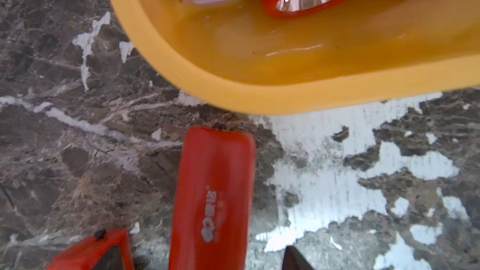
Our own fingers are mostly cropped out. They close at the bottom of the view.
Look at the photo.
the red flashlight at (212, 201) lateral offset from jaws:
Right 4 millimeters
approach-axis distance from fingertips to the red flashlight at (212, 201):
22 millimeters
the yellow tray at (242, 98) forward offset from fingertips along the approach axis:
10 millimeters
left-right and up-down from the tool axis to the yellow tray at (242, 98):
Right 12 millimeters / up 53 millimeters
